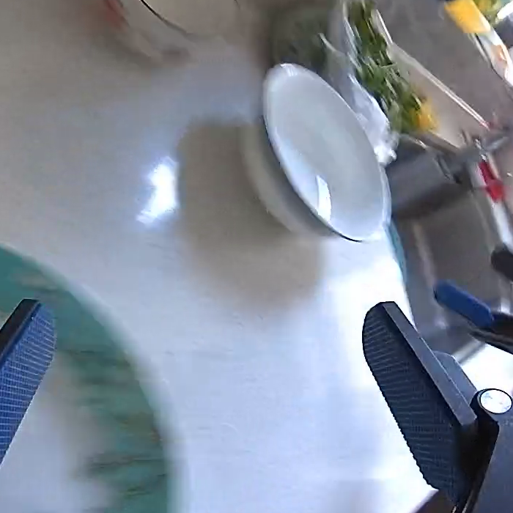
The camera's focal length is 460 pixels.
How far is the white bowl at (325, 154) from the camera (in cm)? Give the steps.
Real span ≈ 16.5 cm
Edge pixels: (275, 68), (371, 237)
Apparent span = sqrt((371 - 275)^2 + (237 - 68)^2) = 194 px
Depth = focal length * real span / apparent span = 460 * 16.5 / 194 = 39.1 cm
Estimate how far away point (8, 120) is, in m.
0.248
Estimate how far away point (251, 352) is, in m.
0.307
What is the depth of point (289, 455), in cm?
29.2
